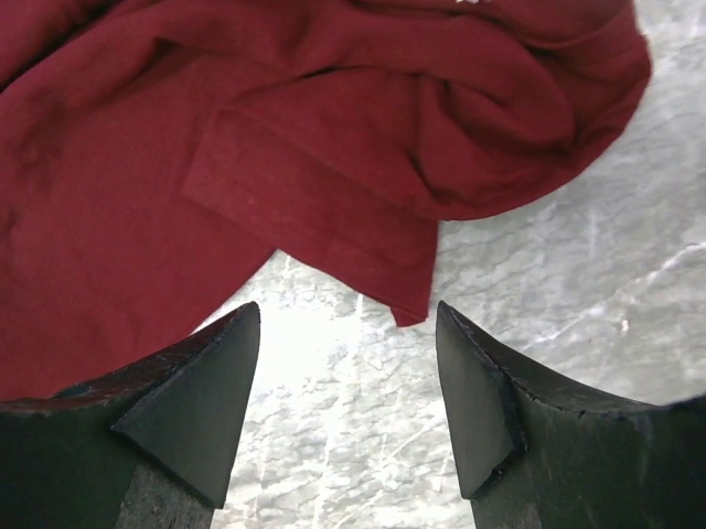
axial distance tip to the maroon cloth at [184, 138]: 12.2cm.
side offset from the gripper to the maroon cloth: Left by 9.3cm.
